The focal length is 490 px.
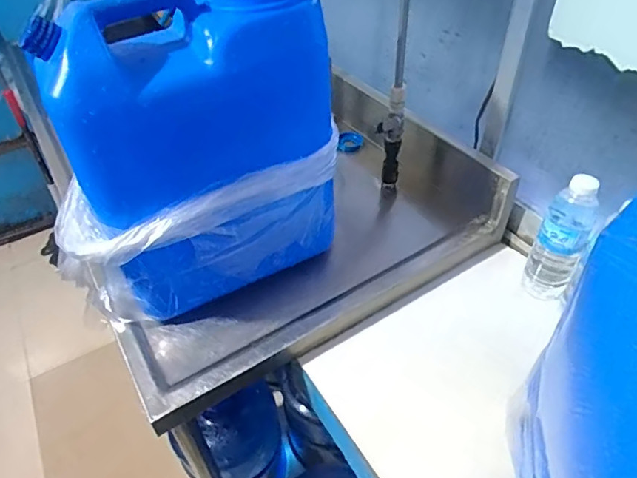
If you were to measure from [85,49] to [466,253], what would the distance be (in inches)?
24.52

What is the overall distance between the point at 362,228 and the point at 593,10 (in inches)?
19.73

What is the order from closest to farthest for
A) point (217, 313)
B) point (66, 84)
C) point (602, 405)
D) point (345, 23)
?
point (602, 405), point (66, 84), point (217, 313), point (345, 23)

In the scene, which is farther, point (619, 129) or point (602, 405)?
point (619, 129)

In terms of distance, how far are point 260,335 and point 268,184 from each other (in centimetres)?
22.6

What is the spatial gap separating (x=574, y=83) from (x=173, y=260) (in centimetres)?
57.5

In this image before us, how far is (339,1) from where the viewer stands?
129.8 centimetres

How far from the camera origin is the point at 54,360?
2.134 m

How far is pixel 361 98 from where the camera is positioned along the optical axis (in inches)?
42.16

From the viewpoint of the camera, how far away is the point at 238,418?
1138 mm

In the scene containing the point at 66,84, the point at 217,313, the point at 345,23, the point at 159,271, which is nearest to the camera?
the point at 66,84

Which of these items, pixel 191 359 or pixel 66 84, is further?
pixel 191 359

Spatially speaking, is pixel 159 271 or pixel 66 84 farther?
pixel 159 271

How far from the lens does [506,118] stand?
2.538 feet

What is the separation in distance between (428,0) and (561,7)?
1.112 ft

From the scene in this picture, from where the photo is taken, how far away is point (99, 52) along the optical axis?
0.480 meters

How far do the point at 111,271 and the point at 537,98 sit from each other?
64.1cm

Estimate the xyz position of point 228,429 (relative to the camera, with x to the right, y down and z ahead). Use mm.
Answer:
(-205, 433, 1112)

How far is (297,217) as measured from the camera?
0.673m

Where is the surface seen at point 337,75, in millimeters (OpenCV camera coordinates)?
(40, -349, 1036)

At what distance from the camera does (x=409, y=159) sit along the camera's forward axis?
95.4 cm

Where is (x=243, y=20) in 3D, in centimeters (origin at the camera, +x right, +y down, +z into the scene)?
(-7.9, -23.1, 50.1)

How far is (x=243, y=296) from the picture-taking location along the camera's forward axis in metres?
0.733
